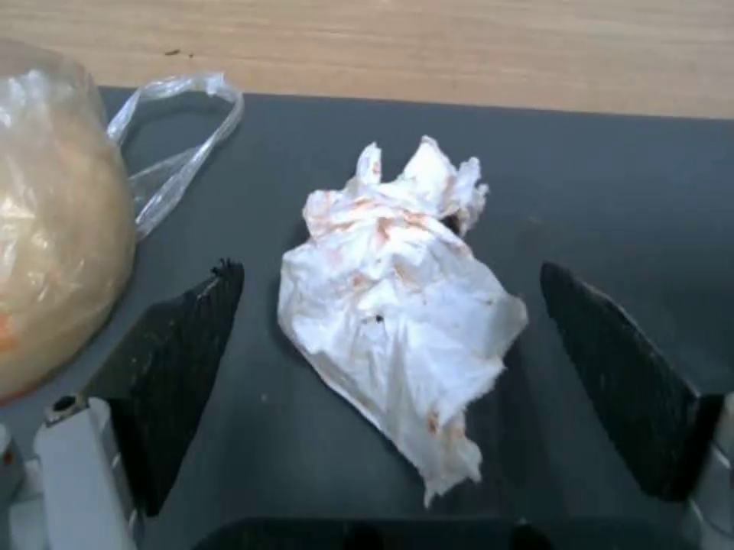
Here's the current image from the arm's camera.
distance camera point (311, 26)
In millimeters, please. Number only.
248
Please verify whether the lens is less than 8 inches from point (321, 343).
yep
